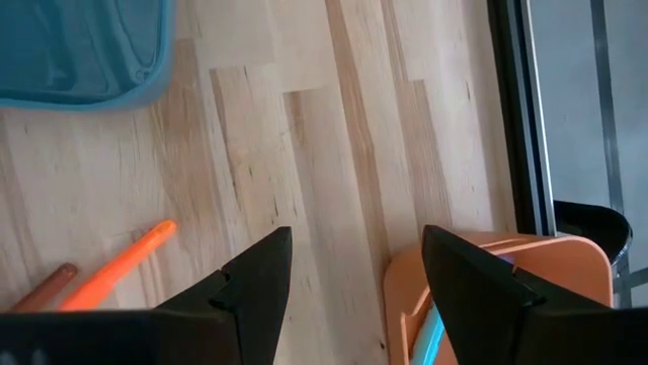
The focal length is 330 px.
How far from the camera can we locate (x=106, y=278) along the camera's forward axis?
0.209 meters

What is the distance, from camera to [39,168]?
20.1cm

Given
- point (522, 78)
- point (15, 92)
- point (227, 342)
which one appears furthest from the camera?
point (522, 78)

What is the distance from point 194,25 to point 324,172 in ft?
0.439

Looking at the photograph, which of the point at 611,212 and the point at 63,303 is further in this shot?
the point at 611,212

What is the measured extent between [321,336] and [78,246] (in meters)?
0.180

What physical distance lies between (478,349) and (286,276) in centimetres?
5.2

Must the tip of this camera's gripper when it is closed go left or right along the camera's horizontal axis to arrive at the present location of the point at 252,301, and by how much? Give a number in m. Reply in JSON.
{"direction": "left", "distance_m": 0.027}

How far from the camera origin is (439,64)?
266 millimetres

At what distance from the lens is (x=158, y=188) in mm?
219

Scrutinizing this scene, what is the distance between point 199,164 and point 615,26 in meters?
1.934

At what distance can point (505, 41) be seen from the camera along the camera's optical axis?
27.1 cm

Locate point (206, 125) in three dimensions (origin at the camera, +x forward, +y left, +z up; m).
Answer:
(0.224, 0.086, 0.040)

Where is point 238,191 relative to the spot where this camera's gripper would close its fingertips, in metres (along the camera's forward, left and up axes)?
(0.123, 0.076, 0.013)

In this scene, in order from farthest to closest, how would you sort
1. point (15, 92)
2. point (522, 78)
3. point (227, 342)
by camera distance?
point (522, 78), point (15, 92), point (227, 342)

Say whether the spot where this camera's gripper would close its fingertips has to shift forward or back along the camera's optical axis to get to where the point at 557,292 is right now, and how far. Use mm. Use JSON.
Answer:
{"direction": "back", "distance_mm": 46}

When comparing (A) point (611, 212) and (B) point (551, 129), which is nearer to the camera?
(A) point (611, 212)

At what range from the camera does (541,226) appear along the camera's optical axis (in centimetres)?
28.3

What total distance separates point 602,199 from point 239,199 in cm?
180.2

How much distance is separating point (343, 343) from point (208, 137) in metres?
0.188

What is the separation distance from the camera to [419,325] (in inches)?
10.71

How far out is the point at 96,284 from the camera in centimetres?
20.7

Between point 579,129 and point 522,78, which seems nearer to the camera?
point 522,78

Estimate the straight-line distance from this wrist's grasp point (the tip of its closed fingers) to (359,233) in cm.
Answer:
15.0

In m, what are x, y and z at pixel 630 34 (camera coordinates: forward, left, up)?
(1.463, -1.346, 0.665)

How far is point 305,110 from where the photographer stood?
241mm

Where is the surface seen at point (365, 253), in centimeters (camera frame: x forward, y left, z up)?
(26.0, -2.7, -5.6)
